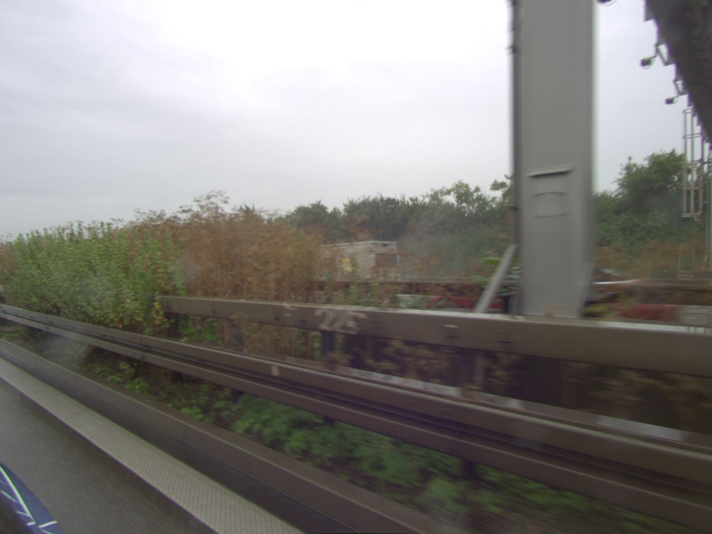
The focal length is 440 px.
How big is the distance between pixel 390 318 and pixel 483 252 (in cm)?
163

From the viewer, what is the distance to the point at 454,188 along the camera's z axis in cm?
3186

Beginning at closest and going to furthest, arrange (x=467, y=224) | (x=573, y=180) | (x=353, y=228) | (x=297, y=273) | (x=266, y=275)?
(x=573, y=180)
(x=266, y=275)
(x=297, y=273)
(x=353, y=228)
(x=467, y=224)

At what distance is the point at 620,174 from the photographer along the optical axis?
26104mm

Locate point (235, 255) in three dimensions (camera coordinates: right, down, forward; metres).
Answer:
(-1.62, -0.15, 6.00)

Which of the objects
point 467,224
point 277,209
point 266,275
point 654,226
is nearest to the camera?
point 266,275

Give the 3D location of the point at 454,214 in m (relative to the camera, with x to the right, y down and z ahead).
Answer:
(6.96, -3.65, 31.36)

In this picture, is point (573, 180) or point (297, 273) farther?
point (297, 273)

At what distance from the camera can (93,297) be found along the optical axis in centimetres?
534

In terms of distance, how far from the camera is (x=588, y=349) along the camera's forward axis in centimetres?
210

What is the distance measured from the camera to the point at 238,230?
19.2 feet

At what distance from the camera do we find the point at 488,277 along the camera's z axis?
4.94 metres

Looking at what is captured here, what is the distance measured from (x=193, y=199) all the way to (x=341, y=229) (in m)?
2.37

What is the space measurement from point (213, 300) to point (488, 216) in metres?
30.8

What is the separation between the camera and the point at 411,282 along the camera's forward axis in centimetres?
326

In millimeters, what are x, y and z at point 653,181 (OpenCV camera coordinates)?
(15643, -4364, 23064)

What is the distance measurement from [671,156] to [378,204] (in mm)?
19965

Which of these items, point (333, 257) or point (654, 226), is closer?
point (333, 257)

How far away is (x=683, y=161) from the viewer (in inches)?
764

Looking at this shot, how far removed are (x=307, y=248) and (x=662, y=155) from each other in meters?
25.4

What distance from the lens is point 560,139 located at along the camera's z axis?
3.39 metres

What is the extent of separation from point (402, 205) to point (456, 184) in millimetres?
4547

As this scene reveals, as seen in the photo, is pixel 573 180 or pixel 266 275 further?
pixel 266 275
